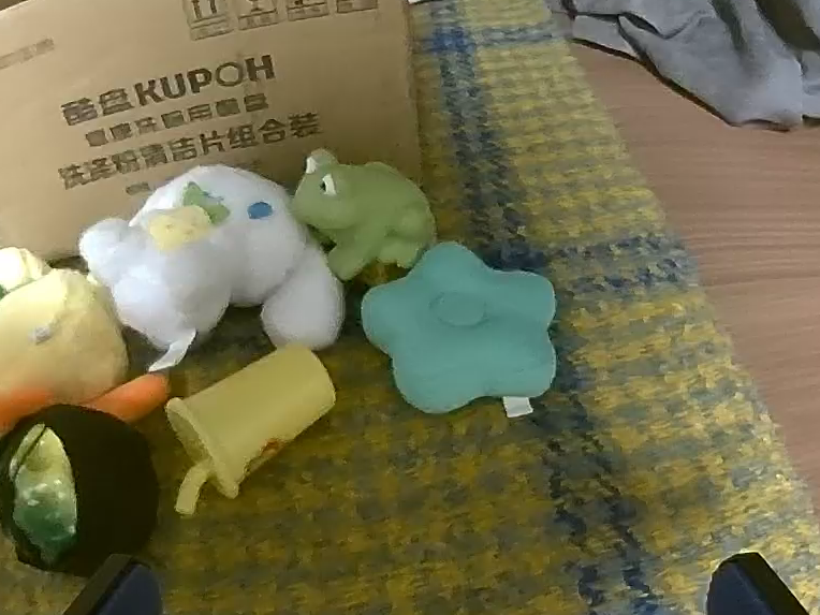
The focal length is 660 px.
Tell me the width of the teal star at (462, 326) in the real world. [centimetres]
7.5 cm
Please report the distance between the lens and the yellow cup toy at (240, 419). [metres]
0.225 m
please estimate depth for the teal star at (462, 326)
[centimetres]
25.4 cm
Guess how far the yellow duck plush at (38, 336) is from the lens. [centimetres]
21.5 cm
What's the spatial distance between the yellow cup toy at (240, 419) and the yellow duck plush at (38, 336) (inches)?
3.4 in
